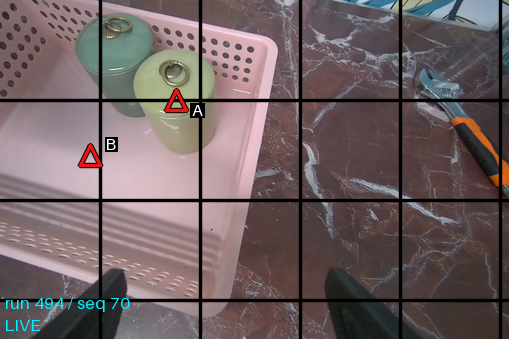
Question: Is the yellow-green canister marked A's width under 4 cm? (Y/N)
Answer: N

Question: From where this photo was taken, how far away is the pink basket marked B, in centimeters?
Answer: 26.9 cm

